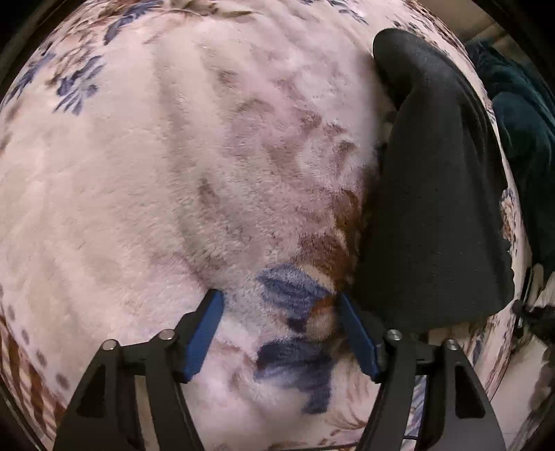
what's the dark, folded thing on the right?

a piece of dark fabric, maybe clothing

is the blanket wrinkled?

yes, it is

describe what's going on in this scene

a gripper with two dark fingers is reaching over a rumpled, pale pinkish blanket with a floral pattern. a folded dark piece of fabric lies on the blanket towards the right, and there's some dark teal cloth at the upper right edge.

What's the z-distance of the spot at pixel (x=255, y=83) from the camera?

4.4 inches

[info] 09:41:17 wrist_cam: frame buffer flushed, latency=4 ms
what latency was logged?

4 ms

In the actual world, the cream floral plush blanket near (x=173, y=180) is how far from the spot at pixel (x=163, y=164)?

0.5 inches

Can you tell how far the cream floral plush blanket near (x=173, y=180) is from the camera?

4.0 inches

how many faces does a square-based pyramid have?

five

